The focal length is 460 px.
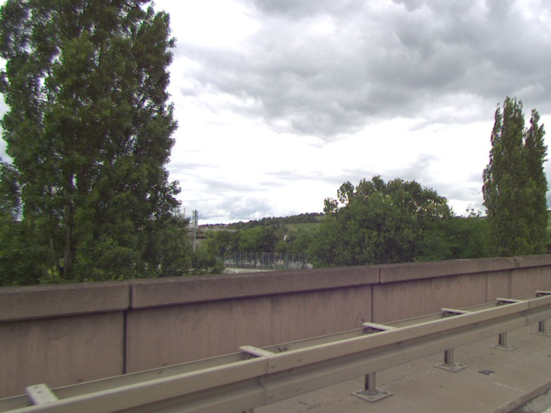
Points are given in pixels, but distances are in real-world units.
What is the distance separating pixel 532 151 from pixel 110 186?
1594 inches

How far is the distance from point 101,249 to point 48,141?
3.27m

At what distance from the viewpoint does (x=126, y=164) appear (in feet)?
46.6

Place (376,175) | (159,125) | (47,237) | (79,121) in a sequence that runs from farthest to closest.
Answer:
(376,175) > (159,125) > (47,237) > (79,121)

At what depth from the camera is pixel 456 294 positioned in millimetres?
6716

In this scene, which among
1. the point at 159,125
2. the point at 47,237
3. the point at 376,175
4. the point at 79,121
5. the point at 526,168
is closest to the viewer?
the point at 79,121

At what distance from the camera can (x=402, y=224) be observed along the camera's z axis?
43979mm

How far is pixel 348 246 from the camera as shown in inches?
1694

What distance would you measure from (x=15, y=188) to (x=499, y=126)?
135 feet

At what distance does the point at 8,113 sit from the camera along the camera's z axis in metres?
14.4

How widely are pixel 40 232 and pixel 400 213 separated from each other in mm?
34545

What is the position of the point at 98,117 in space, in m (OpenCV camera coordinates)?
(-5.03, -2.44, 13.75)

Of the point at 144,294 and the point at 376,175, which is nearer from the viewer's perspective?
the point at 144,294

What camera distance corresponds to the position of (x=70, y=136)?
45.1 feet

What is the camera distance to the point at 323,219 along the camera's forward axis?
1863 inches

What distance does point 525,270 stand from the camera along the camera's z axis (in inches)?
328

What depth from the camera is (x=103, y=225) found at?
13.8 meters

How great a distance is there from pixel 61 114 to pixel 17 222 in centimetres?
332

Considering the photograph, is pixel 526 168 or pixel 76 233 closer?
pixel 76 233

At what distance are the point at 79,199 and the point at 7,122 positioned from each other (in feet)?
9.51

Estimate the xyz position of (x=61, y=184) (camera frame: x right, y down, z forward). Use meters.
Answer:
(-6.15, -0.59, 13.86)

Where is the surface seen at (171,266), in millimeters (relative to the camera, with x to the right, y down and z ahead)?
(-3488, 1985, 15855)

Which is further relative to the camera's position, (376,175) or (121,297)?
(376,175)
